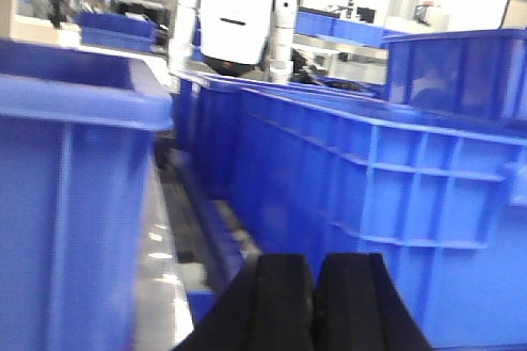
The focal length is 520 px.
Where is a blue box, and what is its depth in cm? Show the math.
Location: (510, 75)
Edges: (515, 119), (524, 30)
Size in the image = sqrt((524 - 515)^2 + (119 - 30)^2) = 89 px
Actual size: about 15.3 cm
Depth = focal length * actual size / size in the image = 520 * 15.3 / 89 = 89.4 cm
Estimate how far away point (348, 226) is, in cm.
36.2
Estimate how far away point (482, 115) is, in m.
0.88
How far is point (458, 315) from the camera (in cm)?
38.5
